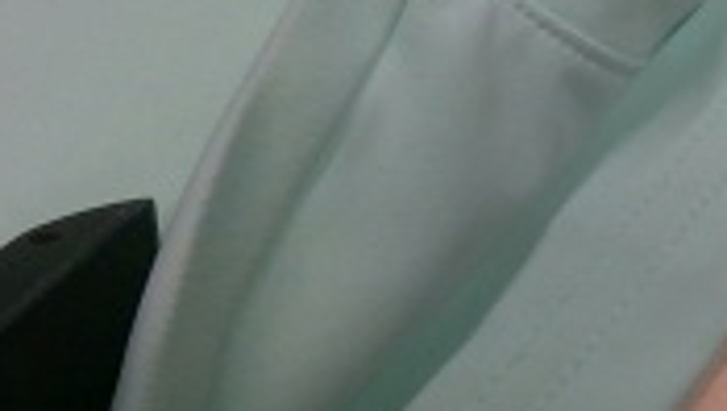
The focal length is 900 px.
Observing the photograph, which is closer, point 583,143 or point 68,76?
point 583,143

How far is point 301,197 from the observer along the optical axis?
95 mm

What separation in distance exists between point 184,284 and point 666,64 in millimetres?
70

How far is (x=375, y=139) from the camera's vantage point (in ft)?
0.32

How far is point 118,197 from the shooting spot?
11.1 cm

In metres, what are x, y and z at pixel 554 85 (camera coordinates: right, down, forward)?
(0.022, -0.014, 0.099)

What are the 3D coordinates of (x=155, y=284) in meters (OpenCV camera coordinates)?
(-0.019, 0.007, 0.089)

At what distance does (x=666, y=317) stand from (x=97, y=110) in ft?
0.25

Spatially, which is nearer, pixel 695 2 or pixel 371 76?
pixel 371 76

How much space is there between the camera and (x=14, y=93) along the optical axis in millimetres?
126

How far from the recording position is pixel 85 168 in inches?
4.73

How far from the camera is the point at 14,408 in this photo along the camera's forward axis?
73 millimetres

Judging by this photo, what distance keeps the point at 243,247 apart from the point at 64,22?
56 millimetres

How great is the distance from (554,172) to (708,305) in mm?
26

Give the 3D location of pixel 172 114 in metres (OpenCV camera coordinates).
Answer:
(-0.024, -0.012, 0.123)

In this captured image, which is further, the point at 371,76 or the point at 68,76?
the point at 68,76

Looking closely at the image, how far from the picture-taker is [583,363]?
0.10m

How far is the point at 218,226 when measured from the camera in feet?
0.30

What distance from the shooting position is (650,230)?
11.1 centimetres

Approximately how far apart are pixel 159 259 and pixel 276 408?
0.70 inches
